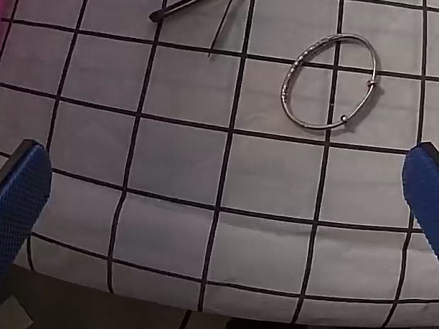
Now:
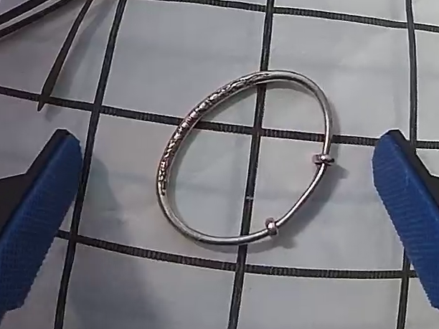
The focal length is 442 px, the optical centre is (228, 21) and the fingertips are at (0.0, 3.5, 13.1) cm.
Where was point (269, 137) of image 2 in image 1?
[342, 70]
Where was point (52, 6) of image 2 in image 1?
out of view
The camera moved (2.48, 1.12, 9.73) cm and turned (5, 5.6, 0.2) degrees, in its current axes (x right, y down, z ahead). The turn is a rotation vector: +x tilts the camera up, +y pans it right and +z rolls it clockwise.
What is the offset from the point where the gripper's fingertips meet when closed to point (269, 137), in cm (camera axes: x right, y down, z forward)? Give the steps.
Same point in image 1: (342, 70)
Lens distortion: too large to triangulate
Depth ≈ 12.2 cm
Right of the camera = (x - centre x) · depth / focal length = (269 - 228) · 12.2 / 442 = 1.1 cm
Down from the camera = (y - centre y) · depth / focal length = (137 - 21) · 12.2 / 442 = 3.2 cm
Offset = (right, down, depth) - fingertips = (1.1, 3.2, 12.2) - (0.0, 3.5, 13.1) = (1.1, -0.3, -0.9) cm
Between the fingers? yes
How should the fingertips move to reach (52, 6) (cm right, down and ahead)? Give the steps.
Same point in image 1: out of view, so can't triangulate
Depth ≈ 13.9 cm
Right of the camera ≈ -5.9 cm
Down from the camera ≈ -0.5 cm
Offset = (right, down, depth) - fingertips = (-5.9, -0.5, 13.9) - (0.0, 3.5, 13.1) = (-5.9, -4.0, 0.8) cm
Between the fingers? no
